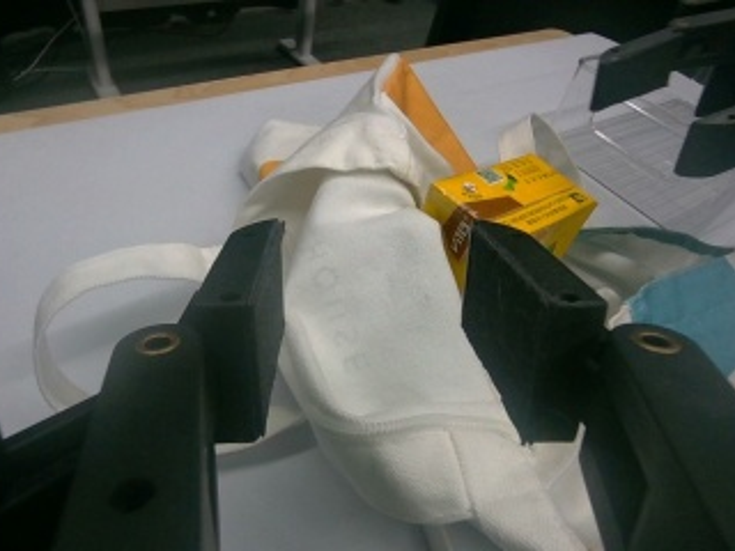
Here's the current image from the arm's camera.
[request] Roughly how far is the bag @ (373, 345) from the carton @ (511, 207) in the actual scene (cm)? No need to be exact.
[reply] 8
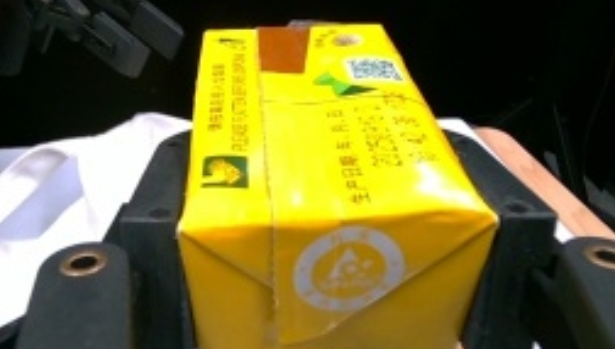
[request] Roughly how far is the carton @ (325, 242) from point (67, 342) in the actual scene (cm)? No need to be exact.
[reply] 3
